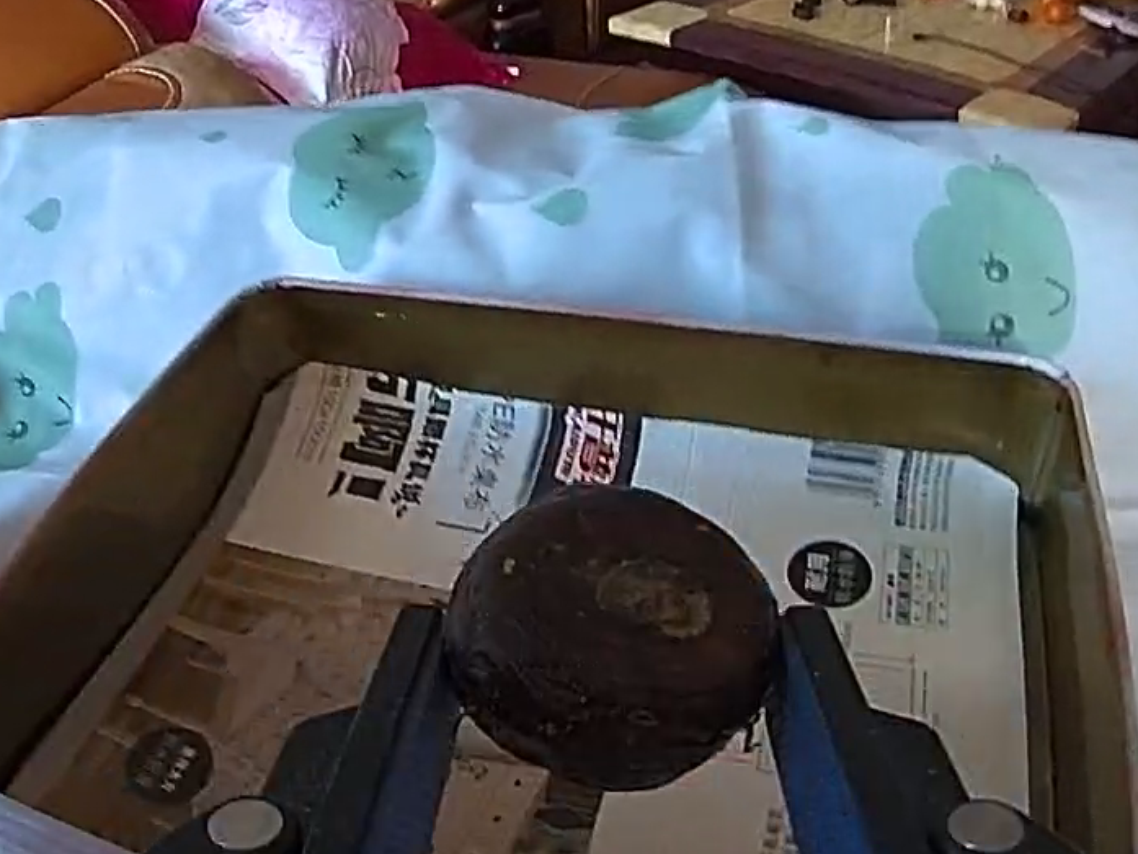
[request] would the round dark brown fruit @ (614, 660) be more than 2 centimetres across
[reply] Yep
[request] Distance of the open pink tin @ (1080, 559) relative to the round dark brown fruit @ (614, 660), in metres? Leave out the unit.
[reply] 0.116
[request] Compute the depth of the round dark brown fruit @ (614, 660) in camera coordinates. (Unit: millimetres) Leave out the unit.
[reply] 105
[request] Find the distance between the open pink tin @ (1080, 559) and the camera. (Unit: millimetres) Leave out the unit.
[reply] 177
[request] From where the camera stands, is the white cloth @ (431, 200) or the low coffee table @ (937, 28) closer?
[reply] white cloth
